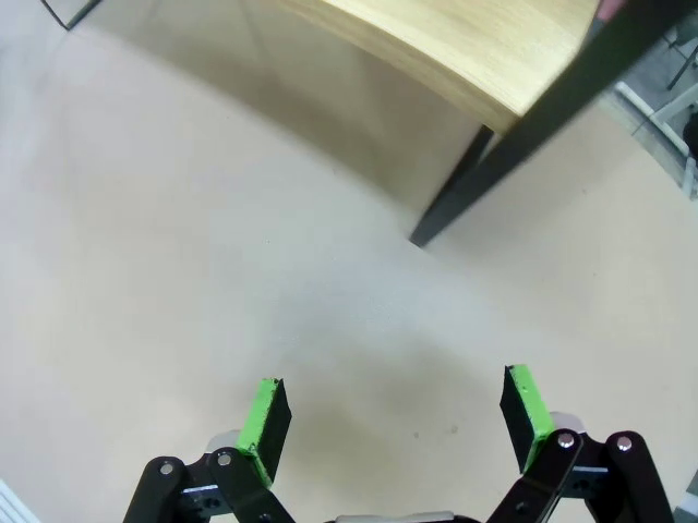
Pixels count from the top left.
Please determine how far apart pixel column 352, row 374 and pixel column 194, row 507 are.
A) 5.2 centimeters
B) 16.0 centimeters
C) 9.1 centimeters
B
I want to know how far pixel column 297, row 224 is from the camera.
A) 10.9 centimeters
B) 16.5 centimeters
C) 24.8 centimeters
C
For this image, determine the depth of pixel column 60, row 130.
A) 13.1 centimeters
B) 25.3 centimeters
B
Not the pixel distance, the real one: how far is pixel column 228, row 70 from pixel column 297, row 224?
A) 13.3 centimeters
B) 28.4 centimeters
A
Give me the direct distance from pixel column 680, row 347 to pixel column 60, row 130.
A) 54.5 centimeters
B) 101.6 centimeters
A
